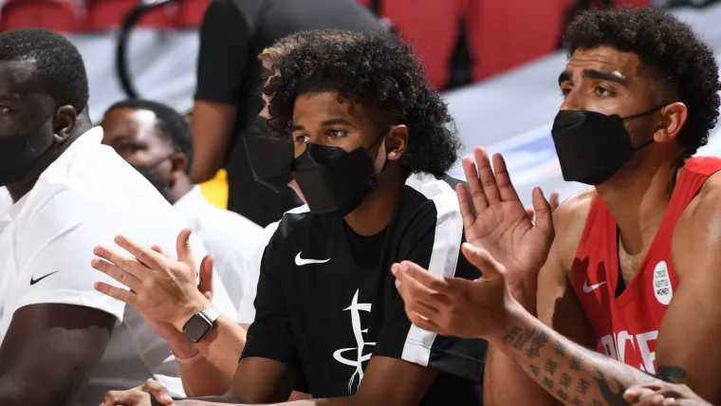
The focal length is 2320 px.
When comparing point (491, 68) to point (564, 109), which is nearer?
point (564, 109)

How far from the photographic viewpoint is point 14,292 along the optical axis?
5.13 m

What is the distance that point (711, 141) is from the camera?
21.6ft

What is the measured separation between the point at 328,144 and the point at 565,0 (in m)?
6.97

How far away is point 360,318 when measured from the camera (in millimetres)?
4668

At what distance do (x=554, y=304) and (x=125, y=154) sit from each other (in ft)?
10.8

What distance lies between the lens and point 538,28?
11.9 metres

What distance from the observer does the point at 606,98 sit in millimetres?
4547

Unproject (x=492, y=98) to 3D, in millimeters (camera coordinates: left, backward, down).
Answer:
(-612, -10742, -485)

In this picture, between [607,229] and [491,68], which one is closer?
[607,229]

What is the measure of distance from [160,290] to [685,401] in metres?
1.69

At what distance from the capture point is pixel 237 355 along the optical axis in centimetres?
529

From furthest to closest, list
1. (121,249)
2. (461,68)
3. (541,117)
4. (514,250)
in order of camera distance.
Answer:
(461,68) > (541,117) > (121,249) > (514,250)

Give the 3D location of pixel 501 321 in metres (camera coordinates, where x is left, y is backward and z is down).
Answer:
(-0.24, -3.88, 0.20)

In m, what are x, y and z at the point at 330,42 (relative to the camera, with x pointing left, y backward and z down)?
(0.06, -4.93, -0.34)

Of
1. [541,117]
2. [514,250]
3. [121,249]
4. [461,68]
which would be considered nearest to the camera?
[514,250]

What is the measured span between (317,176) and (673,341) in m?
0.92

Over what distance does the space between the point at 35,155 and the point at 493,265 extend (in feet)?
7.07

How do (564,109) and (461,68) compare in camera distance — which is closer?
(564,109)

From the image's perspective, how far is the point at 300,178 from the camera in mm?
4730

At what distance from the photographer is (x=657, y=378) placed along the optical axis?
3980 mm

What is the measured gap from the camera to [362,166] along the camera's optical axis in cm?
470

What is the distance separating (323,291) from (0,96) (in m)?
1.25
